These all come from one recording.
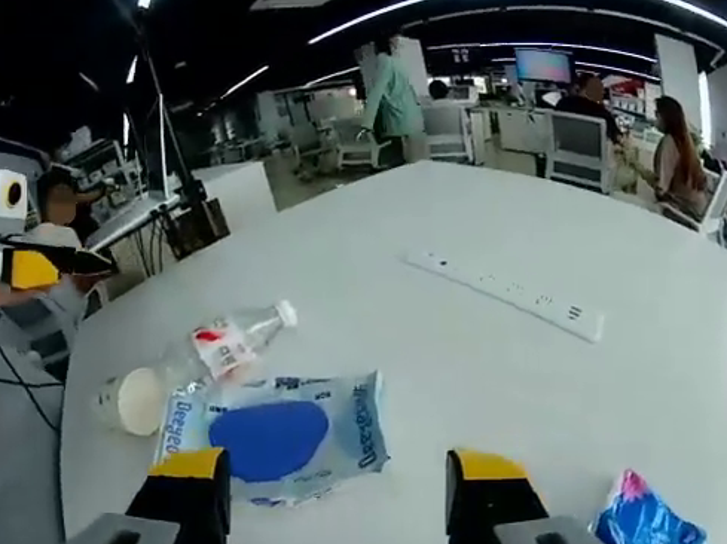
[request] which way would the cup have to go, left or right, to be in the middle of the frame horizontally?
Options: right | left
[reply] right
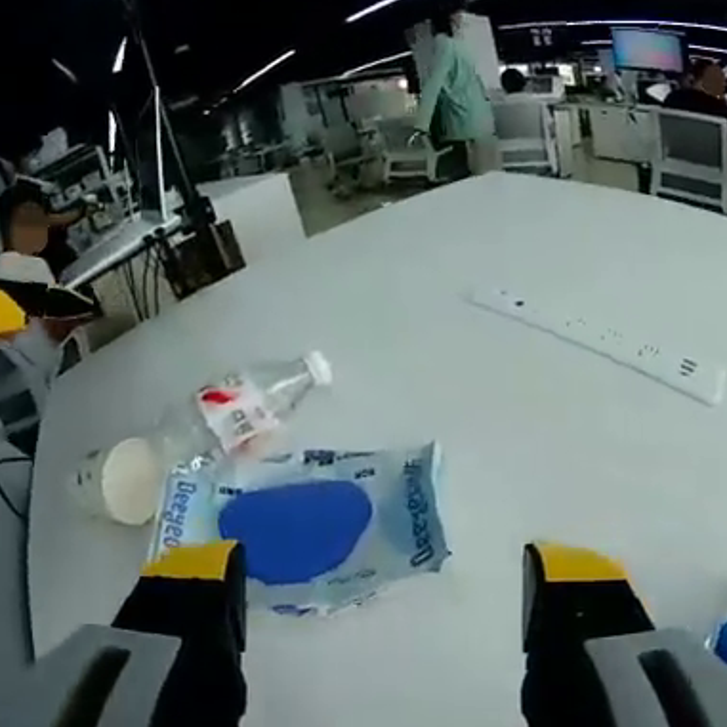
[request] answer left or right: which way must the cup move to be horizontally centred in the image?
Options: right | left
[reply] right
